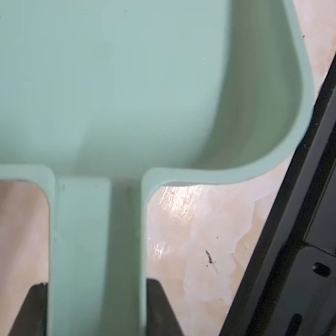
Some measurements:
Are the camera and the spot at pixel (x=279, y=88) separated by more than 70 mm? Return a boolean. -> True
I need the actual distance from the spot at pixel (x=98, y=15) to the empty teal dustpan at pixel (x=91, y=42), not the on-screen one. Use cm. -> 1.2 cm or so.
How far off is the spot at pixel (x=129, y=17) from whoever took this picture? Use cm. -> I'd say 13.5 cm.
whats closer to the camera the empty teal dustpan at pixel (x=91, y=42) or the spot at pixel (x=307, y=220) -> the empty teal dustpan at pixel (x=91, y=42)
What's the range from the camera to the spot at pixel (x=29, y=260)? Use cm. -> Maybe 19.3 cm.
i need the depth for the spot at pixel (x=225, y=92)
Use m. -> I'd say 0.143 m.
